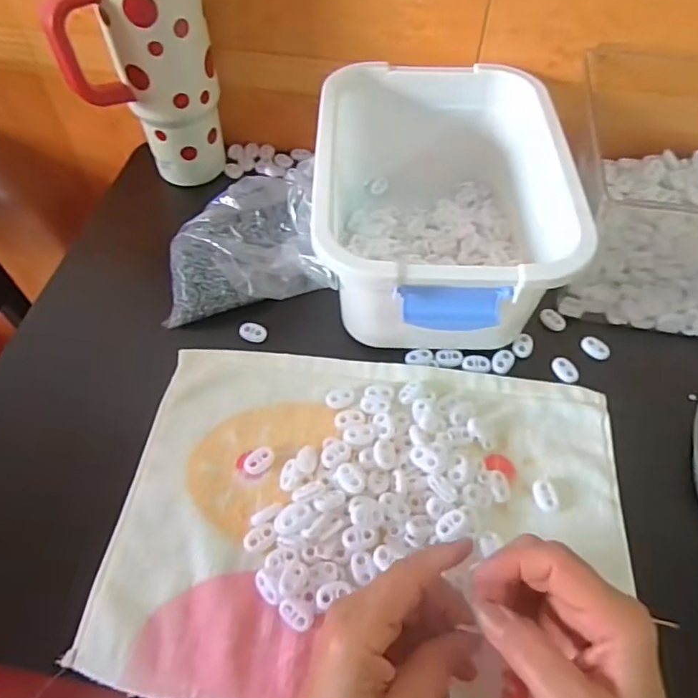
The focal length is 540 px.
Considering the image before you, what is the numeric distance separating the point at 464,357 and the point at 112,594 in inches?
11.71

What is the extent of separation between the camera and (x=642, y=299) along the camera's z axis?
46.2cm

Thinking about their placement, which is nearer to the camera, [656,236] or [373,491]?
[373,491]

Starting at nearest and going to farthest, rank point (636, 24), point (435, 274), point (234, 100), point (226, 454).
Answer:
point (435, 274) < point (226, 454) < point (636, 24) < point (234, 100)

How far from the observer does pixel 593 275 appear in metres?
0.47

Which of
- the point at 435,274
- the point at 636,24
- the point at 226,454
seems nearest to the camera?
the point at 435,274

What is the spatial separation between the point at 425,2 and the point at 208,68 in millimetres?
199

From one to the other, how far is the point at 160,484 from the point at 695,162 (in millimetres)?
549

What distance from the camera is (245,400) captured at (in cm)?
41.6

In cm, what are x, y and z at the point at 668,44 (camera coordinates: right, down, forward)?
(27.5, -26.3, 44.8)

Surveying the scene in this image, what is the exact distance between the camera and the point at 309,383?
1.401 ft

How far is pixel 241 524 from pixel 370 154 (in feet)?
1.20

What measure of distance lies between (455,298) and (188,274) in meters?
0.23

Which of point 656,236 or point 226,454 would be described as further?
point 656,236

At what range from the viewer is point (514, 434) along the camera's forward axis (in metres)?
0.41

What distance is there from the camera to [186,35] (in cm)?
44.1

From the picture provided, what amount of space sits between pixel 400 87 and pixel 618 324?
0.29 metres

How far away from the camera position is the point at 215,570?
1.156ft

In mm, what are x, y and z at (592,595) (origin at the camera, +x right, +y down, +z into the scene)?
(115, 116, 262)

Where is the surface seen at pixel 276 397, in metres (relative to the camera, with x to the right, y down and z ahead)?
(-0.056, 0.036, 0.418)

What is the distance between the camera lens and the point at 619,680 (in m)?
0.25

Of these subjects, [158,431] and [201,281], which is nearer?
[158,431]

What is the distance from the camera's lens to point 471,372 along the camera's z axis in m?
0.43
